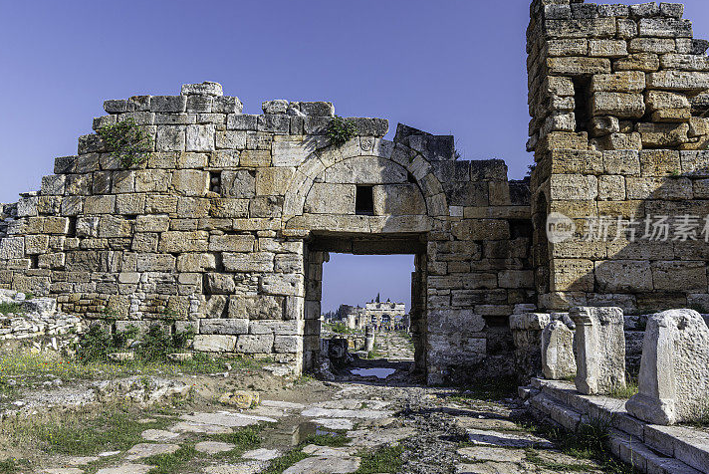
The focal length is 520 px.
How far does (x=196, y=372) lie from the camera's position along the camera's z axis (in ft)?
28.8

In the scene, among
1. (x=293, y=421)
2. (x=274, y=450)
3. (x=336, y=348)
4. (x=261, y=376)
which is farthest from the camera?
(x=336, y=348)

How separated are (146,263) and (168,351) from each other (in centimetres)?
188

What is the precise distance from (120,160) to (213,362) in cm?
466

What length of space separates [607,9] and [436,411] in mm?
7844

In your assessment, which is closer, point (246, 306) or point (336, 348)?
point (246, 306)

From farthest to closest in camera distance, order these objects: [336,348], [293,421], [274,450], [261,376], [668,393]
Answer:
[336,348] > [261,376] > [293,421] > [274,450] > [668,393]

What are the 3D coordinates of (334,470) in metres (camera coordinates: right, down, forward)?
(-0.17, 1.93, 4.38)

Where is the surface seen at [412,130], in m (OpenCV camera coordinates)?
(1.20, -2.18, 10.70)

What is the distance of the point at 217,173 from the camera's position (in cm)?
1088

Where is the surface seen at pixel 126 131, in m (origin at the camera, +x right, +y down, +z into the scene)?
(-4.74, -2.19, 11.01)

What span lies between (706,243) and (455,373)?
4.96 meters

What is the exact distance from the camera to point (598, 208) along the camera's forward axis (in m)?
9.01

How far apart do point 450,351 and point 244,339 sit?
13.1 ft

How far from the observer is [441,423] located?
6.14 m

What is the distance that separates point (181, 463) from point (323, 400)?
410 cm

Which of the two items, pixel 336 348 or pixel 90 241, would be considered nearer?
pixel 90 241

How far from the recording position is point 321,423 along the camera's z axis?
676 centimetres

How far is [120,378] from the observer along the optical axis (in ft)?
23.2

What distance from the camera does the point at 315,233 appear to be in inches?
422

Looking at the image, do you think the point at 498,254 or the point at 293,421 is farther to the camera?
the point at 498,254

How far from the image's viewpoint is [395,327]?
3472 centimetres

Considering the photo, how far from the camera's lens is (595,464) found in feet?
13.9
